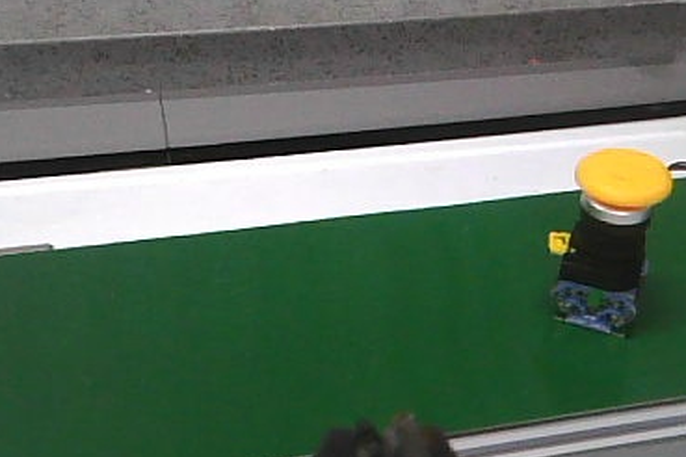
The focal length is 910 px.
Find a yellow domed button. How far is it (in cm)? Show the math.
Position in the image: (621, 179)
Endpoints: (577, 179), (672, 179)
Span in the image = 672 - 577 = 95 px
Actual span: about 3.7 cm
Distance from the camera = focal length * actual span / span in the image = 910 * 3.7 / 95 = 35.4 cm
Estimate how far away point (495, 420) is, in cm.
35.9
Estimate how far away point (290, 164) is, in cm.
62.6
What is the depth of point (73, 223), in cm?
56.5
